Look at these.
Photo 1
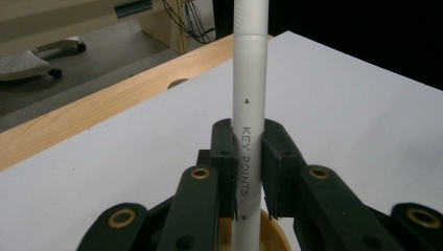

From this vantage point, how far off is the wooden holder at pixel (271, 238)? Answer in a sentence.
It's about 11.4 centimeters away.
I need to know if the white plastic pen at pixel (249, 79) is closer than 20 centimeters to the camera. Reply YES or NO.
YES.
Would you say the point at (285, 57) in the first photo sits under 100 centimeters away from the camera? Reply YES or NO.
YES.
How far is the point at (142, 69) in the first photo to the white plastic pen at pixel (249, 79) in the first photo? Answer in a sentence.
The distance is about 153.2 centimeters.
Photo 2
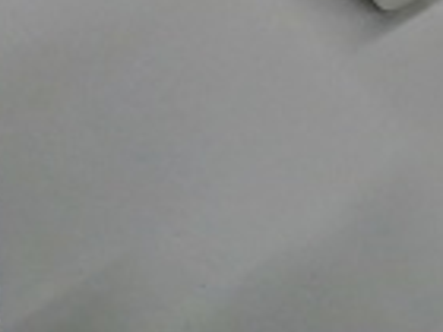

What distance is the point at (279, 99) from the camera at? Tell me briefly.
14.9 centimeters.
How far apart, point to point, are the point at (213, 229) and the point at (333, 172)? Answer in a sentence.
My estimate is 2.8 centimeters.
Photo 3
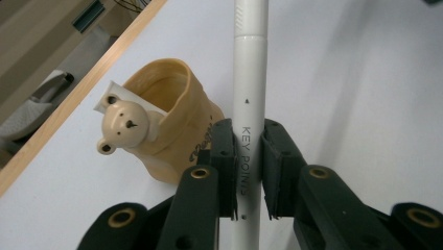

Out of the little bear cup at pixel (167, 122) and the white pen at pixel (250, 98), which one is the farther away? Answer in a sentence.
The little bear cup is the farther one.
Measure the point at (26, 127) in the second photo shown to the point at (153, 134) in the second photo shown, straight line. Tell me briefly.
2.6 centimeters or so.
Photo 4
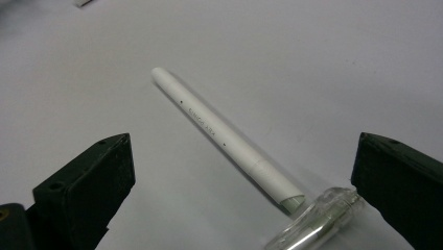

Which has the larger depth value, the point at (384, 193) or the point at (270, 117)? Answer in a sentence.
The point at (270, 117) is farther.
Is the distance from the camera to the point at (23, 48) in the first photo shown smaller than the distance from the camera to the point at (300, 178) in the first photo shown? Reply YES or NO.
NO.
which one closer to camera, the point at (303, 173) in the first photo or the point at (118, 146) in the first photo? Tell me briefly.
The point at (303, 173) in the first photo, I think.
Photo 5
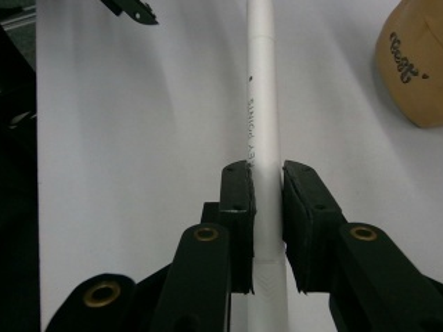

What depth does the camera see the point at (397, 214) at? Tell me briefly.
About 16.8 centimeters.
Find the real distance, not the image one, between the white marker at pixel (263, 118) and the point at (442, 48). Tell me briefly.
Estimated: 10.7 centimeters.
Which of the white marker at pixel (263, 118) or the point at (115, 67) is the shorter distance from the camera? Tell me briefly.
The white marker at pixel (263, 118), I think.
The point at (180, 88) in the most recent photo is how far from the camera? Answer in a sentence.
It's roughly 22.1 centimeters from the lens.
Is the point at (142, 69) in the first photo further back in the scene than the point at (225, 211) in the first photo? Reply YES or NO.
YES.
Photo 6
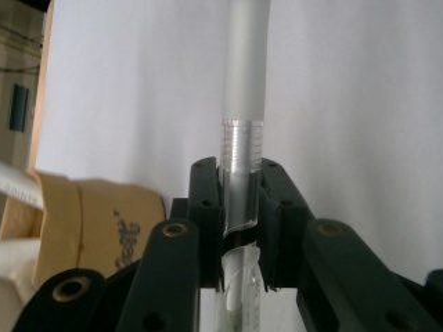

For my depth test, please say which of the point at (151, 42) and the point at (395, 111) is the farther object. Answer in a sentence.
The point at (151, 42), it's more distant.
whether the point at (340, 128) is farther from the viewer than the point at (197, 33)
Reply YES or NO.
NO.
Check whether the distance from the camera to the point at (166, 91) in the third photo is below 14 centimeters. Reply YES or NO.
NO.
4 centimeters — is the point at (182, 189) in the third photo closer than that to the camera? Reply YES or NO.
NO.
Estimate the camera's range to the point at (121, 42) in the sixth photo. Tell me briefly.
Around 26.9 centimeters.
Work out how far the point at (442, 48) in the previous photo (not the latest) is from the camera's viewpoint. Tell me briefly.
Estimated at 13.7 centimeters.
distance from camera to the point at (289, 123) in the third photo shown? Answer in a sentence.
Its depth is about 19.9 centimeters.
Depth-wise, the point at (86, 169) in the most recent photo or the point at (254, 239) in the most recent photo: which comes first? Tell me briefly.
the point at (254, 239) in the most recent photo
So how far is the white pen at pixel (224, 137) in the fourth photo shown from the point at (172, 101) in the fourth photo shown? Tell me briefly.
Roughly 6.1 centimeters.
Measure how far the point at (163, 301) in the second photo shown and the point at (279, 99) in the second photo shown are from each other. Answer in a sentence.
I get 5.3 centimeters.
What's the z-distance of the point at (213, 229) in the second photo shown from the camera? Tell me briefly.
Estimated at 13.1 centimeters.
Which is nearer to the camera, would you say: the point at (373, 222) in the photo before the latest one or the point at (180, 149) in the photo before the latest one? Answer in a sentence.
The point at (373, 222) in the photo before the latest one sits closer.
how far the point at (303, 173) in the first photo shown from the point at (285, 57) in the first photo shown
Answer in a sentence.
It comes to 36.1 centimeters.
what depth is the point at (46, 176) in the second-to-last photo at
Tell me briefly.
21.0 centimeters, roughly.
